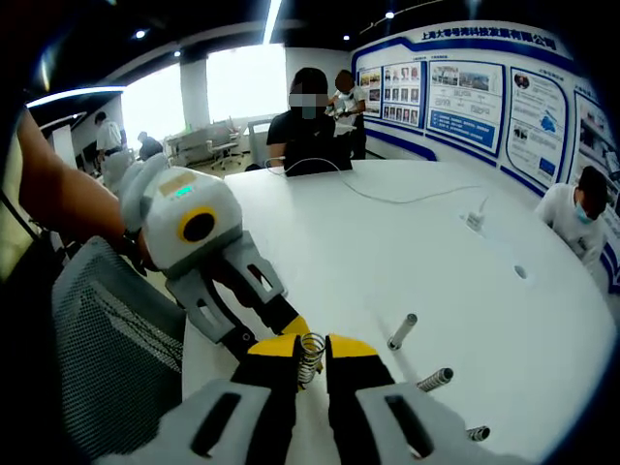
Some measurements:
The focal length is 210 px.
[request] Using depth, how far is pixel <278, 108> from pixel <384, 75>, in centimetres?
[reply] 228.8
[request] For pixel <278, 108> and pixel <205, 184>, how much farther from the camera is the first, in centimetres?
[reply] 358.2
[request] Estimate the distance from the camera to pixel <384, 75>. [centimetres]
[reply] 263.3
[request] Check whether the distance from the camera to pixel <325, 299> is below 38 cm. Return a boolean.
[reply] True
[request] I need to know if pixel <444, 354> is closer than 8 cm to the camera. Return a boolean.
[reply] False
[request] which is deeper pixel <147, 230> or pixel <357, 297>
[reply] pixel <357, 297>
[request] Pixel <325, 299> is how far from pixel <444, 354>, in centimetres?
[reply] 17.1
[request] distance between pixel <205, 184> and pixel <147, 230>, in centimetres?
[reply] 4.7
